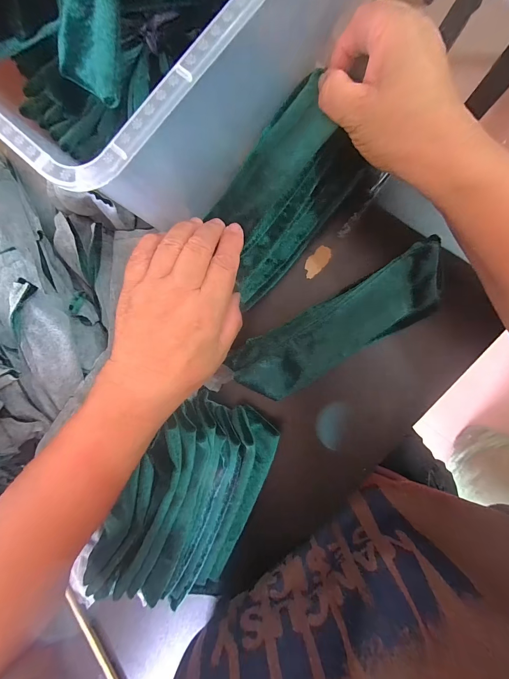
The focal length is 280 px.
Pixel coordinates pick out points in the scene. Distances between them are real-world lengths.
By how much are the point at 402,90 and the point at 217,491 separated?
0.32 metres

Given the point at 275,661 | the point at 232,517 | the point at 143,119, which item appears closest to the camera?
the point at 143,119

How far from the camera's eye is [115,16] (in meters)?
0.16

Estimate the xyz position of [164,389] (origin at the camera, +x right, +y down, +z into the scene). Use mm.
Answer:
(-60, 33, 185)

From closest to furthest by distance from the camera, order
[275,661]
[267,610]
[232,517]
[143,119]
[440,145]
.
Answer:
[143,119] → [440,145] → [275,661] → [267,610] → [232,517]

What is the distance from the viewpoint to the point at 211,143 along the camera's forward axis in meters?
0.22

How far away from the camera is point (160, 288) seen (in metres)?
0.18

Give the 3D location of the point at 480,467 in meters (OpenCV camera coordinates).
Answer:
(0.636, 0.360, 0.788)

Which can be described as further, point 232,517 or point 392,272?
point 232,517

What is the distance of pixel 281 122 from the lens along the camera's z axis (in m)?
0.21

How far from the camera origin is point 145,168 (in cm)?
18.6

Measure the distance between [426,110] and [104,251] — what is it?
0.26 metres

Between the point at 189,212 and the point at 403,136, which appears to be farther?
the point at 189,212

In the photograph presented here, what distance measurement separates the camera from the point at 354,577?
0.21 meters

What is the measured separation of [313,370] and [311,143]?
0.574ft

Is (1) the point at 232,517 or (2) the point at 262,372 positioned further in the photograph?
(1) the point at 232,517

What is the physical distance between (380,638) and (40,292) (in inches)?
13.02

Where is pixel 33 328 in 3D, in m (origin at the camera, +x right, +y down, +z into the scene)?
(-0.160, -0.008, 0.202)

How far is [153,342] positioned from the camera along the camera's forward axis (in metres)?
0.18

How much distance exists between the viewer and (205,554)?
0.26 metres

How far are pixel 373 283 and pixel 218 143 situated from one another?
0.17 m

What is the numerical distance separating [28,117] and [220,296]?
0.21m

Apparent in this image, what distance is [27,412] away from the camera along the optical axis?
0.22m
